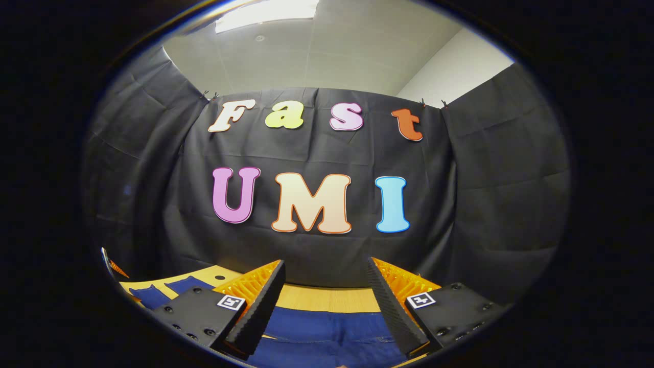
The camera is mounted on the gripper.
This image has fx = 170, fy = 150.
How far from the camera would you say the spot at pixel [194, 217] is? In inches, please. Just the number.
29.7
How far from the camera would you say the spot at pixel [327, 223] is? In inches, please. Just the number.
30.1
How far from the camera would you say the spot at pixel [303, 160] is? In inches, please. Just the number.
34.0
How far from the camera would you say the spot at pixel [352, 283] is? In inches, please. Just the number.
28.0
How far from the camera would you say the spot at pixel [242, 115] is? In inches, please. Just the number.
38.1
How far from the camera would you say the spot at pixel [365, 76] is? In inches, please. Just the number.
84.0
